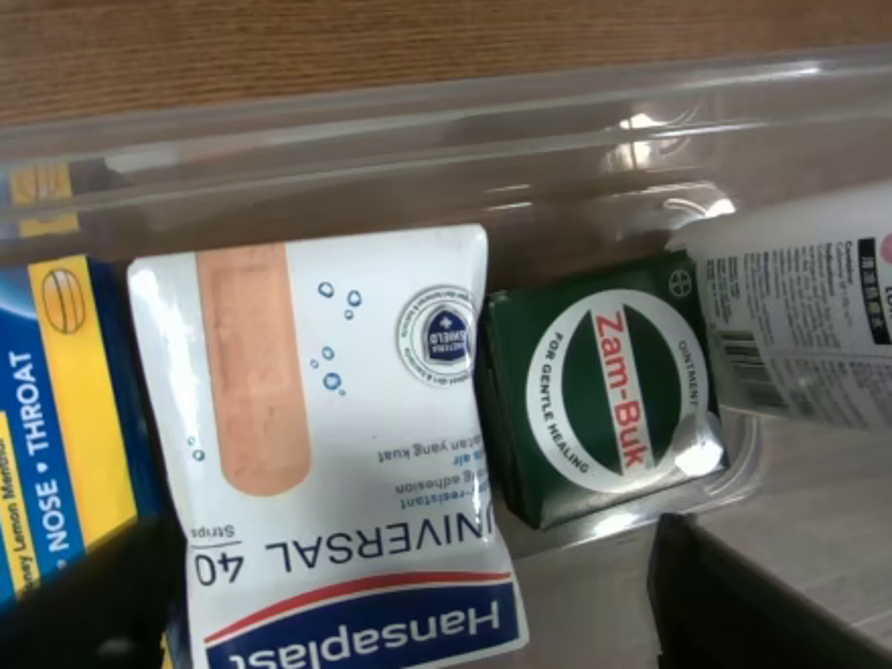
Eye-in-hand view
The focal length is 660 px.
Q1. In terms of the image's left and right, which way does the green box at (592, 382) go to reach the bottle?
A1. right

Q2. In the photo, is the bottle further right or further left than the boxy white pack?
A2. right

